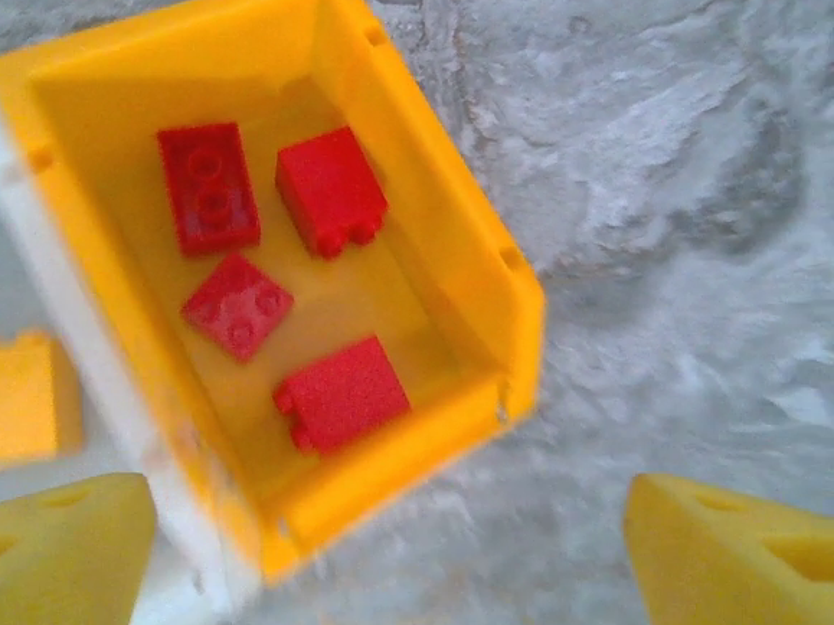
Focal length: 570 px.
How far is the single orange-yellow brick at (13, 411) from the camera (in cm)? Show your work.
True span: about 4.0 cm
Endpoints: (6, 341), (18, 461)
Span in the image = sqrt((18 - 6)^2 + (461 - 341)^2) = 121 px
Depth = focal length * true span / span in the image = 570 * 4.0 / 121 = 18.8 cm
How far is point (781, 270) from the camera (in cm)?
30.5
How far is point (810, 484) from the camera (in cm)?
28.0
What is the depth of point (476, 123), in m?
0.284
